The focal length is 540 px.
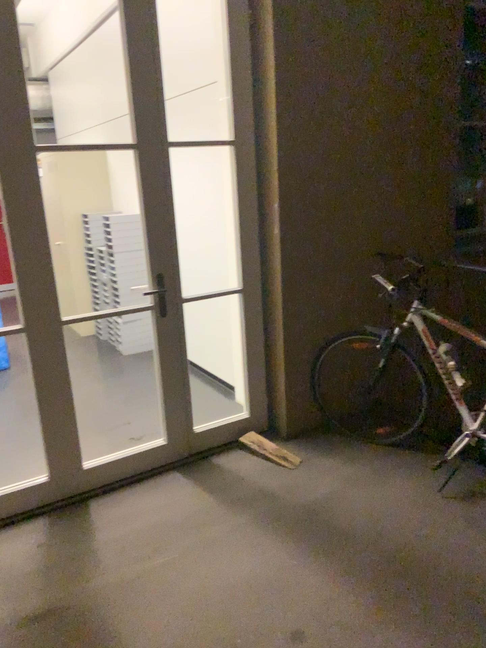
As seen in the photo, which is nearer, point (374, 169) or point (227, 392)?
point (374, 169)

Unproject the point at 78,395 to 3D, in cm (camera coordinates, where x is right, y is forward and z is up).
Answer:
(-112, 369, -53)

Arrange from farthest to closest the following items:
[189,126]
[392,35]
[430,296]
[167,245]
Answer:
[189,126] > [430,296] > [392,35] > [167,245]

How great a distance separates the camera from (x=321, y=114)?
290 centimetres

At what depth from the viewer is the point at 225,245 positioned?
145 inches

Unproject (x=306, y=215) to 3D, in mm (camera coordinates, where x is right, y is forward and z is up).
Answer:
(353, 2961, 558)

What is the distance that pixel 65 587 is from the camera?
2.13m

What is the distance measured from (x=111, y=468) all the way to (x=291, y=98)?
2.12 m

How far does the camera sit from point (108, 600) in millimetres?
2055

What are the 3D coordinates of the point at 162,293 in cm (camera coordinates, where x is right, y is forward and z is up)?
(-41, 280, 12)

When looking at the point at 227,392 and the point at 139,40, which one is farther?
the point at 227,392

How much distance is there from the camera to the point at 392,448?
3006 millimetres

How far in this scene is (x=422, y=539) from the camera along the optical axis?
2.27 metres

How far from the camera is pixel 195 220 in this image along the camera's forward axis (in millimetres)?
3990

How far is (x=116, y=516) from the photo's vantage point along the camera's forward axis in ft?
8.43

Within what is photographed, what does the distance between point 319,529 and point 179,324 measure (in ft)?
4.01

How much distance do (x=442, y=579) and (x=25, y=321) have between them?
80.6 inches

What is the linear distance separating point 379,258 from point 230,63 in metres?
1.42

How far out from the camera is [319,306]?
3156 mm

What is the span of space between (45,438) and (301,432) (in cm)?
145

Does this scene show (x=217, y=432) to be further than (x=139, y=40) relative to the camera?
Yes

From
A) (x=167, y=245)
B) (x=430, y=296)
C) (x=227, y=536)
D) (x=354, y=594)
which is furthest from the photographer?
(x=430, y=296)

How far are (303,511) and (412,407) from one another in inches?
50.3
